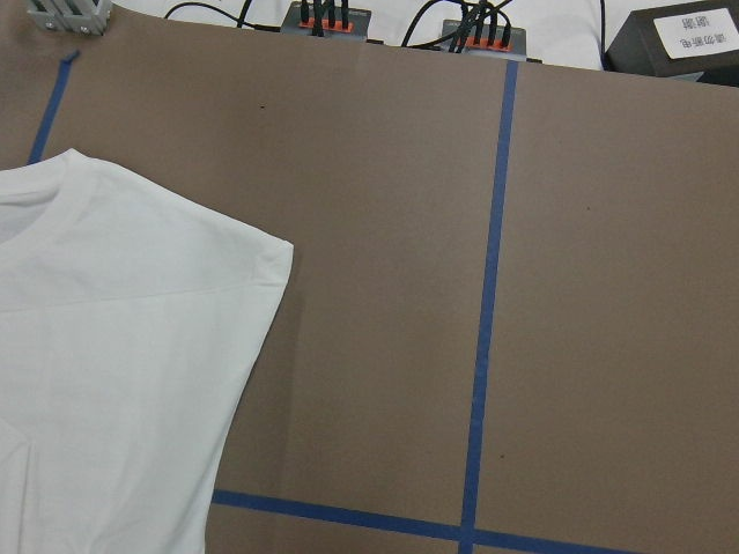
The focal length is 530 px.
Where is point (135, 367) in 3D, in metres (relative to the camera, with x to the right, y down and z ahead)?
(-0.180, 0.069, 0.412)

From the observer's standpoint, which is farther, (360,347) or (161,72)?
(161,72)

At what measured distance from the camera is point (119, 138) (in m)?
0.467

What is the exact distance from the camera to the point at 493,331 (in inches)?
16.56

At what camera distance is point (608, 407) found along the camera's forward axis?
40.5 centimetres

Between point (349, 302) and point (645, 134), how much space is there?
0.297 metres

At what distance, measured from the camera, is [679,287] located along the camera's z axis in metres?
0.429

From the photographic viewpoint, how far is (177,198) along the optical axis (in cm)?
45.1

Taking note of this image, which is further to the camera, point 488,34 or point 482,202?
point 488,34

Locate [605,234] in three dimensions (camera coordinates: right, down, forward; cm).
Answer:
(19.5, -3.5, 44.2)

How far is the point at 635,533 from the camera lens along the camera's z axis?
0.381 meters

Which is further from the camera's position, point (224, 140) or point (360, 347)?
point (224, 140)

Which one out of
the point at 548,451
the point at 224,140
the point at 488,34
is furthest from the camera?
the point at 488,34

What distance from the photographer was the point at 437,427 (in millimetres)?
401

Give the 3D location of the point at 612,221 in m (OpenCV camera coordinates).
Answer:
(0.202, -0.046, 0.445)

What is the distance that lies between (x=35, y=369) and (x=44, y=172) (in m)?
0.167

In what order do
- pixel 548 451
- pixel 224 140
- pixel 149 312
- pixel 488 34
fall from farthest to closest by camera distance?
1. pixel 488 34
2. pixel 224 140
3. pixel 149 312
4. pixel 548 451

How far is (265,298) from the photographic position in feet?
1.380

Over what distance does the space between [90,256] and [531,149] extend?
1.248 feet

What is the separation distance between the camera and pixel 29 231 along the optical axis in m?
0.443

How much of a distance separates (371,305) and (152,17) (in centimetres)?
34.3

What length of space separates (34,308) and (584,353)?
436 mm

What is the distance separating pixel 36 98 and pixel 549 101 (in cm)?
45.9
